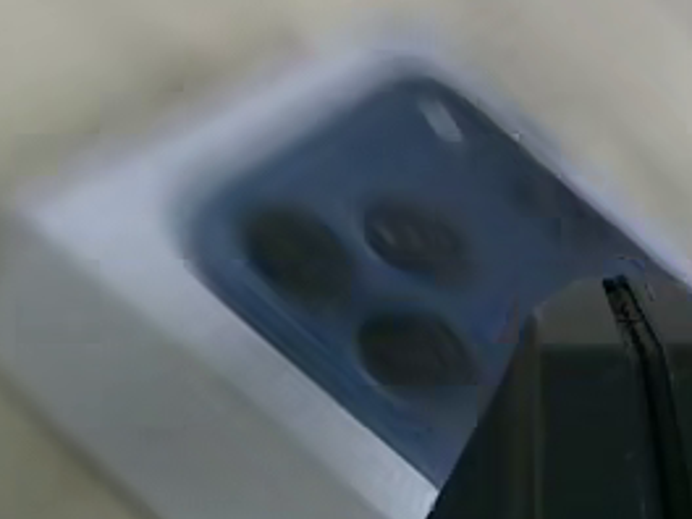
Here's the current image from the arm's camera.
In this picture, how far from the camera is pixel (423, 95), in mm? Tell me briefly.

Roughly 172 millimetres.

distance camera pixel (268, 127)
Answer in mm. Answer in a sentence.

I'd say 147 millimetres.

which is deeper pixel (373, 161) or pixel (360, 318)
Answer in a sentence.

Pixel (373, 161), it's more distant.

Quick sanity check: pixel (415, 431) more than 180 millimetres out from the camera? Return a boolean.

false

